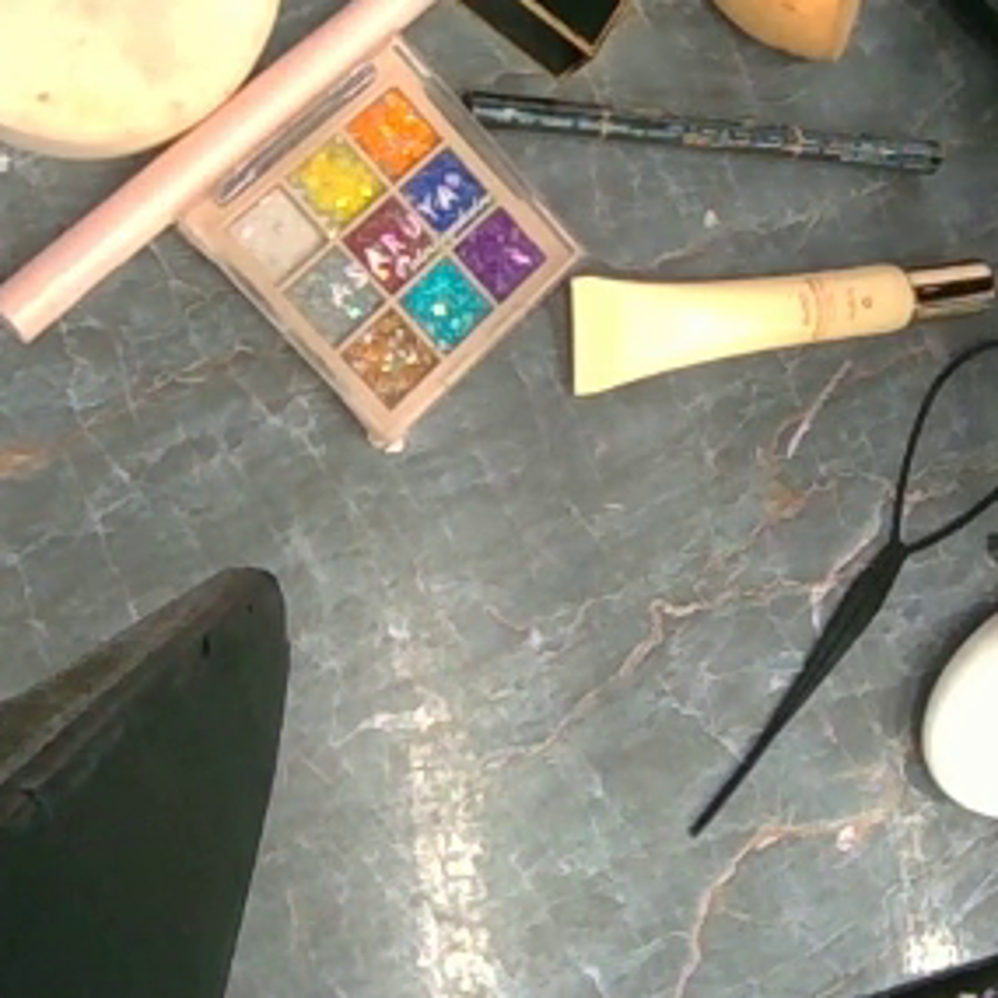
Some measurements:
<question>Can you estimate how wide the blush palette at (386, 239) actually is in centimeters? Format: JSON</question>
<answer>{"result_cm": 6.9}</answer>
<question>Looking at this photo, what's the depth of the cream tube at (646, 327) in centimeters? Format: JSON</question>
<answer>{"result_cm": 38.1}</answer>
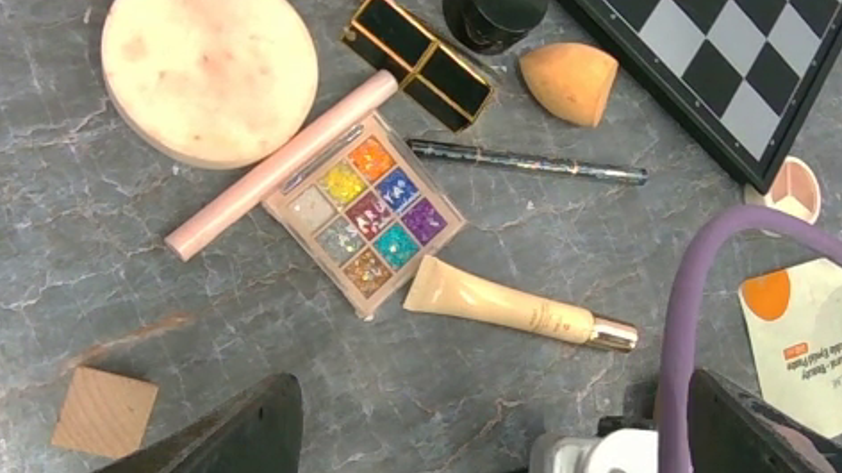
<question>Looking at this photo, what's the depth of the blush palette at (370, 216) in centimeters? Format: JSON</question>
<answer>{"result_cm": 36.3}</answer>
